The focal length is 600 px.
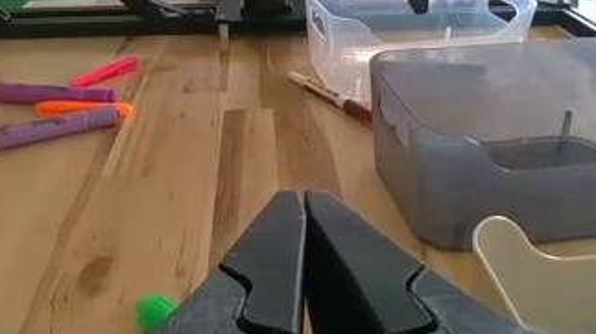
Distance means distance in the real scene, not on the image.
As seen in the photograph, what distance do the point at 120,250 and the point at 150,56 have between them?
346 millimetres

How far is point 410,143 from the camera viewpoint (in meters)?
0.357

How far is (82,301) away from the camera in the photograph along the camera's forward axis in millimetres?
328

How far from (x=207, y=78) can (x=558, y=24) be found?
1.474ft

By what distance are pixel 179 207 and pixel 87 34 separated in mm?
414

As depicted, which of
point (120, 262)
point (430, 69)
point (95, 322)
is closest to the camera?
point (95, 322)

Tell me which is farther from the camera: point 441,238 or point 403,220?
point 403,220

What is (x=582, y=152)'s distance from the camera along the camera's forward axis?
0.473 metres

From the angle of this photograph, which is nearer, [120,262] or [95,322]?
[95,322]

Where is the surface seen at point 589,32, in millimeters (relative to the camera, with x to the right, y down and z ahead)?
(333, -155, 698)

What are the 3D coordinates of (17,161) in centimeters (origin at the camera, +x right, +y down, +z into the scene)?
(-22.1, -0.4, 45.6)

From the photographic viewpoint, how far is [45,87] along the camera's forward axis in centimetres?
54.3

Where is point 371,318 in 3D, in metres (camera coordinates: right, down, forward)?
(0.008, 0.016, 0.067)

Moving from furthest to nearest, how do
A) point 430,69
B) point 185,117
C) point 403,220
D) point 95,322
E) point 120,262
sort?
point 185,117 → point 430,69 → point 403,220 → point 120,262 → point 95,322

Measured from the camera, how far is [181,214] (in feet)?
1.313

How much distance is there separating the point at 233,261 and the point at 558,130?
46.9 cm

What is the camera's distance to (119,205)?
0.407 m

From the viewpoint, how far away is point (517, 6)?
1.892 ft

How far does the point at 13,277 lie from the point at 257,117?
0.253m

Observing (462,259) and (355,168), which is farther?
(355,168)

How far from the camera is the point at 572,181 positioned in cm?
35.1

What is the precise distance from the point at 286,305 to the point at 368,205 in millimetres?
350

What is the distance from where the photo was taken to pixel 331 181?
0.438 meters
